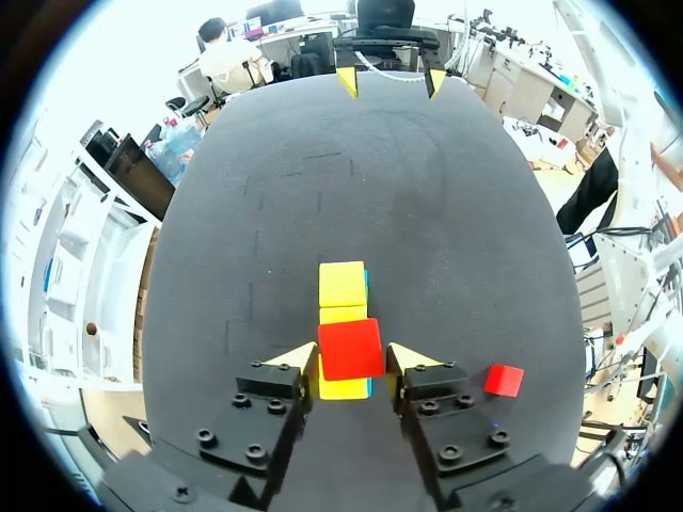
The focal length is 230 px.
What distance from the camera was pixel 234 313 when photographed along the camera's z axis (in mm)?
234

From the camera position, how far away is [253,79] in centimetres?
125.6

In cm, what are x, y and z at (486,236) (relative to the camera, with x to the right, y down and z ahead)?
(17.3, -3.2, 25.2)

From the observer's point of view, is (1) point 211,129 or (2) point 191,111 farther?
(2) point 191,111

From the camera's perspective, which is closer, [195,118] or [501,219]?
[501,219]

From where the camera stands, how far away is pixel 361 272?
0.151 metres

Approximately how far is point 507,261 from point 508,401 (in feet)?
0.575

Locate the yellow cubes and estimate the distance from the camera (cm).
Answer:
[342, 284], 14.8 cm

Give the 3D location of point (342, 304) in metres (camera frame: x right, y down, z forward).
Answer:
(-0.006, 0.028, 0.143)

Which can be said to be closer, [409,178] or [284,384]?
[284,384]

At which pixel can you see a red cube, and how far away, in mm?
(351, 348), 106 mm

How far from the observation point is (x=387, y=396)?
0.639ft

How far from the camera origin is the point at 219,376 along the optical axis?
206mm

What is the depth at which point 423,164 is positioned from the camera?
0.300 meters

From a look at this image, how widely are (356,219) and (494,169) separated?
0.253 m

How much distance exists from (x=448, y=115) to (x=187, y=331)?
57.7 centimetres

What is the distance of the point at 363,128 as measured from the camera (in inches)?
13.35

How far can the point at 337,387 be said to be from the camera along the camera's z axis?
0.405ft

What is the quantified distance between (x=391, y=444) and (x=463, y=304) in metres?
0.172
